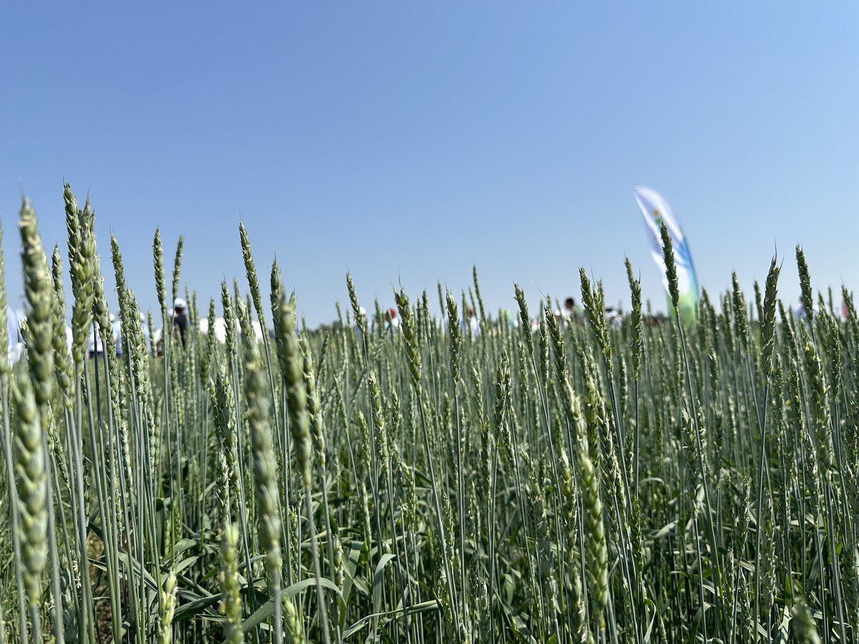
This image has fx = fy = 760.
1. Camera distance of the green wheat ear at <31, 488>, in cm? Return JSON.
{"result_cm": 30.0}
